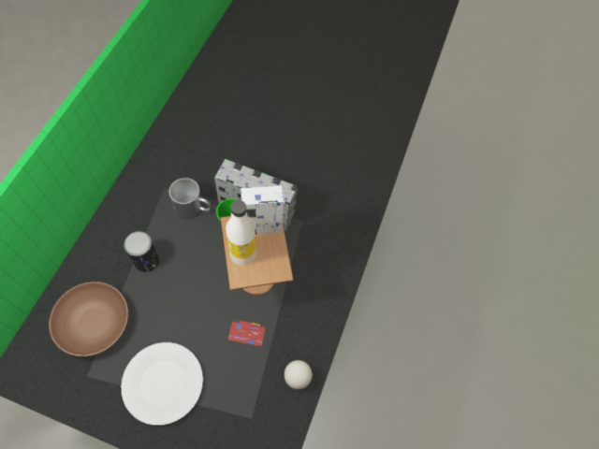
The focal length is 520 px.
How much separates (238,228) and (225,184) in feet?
1.110

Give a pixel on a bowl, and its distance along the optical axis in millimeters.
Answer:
(88, 319), 1301 millimeters

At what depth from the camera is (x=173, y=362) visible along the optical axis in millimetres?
1267

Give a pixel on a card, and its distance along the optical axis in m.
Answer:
[247,332], 1.315 m

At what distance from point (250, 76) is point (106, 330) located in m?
0.910

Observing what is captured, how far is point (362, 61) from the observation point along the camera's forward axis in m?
1.750

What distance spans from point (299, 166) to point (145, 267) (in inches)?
21.04

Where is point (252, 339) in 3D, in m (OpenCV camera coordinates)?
(-0.120, 0.291, 1.308)

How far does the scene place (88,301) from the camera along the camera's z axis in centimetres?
131.6

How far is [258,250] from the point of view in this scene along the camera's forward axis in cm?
120.6

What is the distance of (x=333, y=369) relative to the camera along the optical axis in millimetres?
2164

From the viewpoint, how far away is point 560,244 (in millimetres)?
2496

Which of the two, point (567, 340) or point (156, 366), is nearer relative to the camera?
point (156, 366)

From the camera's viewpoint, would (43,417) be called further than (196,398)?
Yes

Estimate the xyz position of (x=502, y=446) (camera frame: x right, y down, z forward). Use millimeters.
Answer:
(813, 892, 2072)

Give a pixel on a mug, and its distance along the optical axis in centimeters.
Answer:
[184,195], 146.9 centimeters

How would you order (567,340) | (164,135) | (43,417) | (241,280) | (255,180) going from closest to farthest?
(241,280) < (255,180) < (164,135) < (43,417) < (567,340)

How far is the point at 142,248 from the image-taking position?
126.9cm

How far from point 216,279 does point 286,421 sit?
0.402m

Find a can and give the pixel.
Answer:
(141, 252)

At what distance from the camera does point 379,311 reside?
2.288 metres
